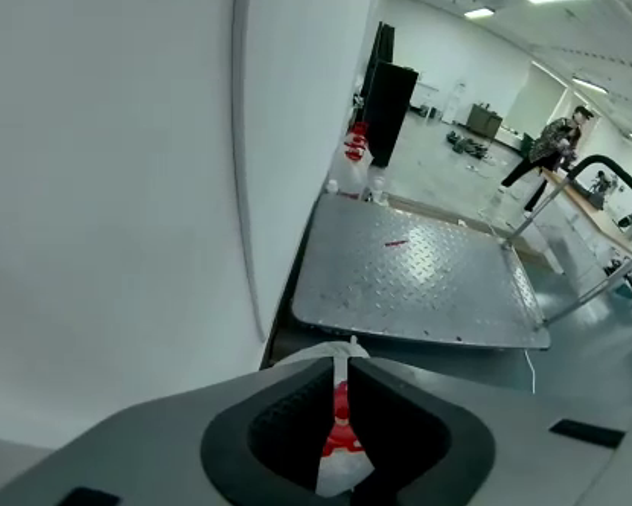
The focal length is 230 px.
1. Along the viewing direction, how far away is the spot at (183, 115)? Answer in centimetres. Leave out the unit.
14.4
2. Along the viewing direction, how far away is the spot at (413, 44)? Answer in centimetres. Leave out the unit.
374.2
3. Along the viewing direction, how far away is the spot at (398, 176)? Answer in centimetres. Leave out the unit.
233.1
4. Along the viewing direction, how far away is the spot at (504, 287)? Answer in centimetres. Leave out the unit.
81.2
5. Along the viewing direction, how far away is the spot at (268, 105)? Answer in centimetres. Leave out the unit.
27.0
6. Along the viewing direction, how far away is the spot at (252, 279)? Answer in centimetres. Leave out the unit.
43.3
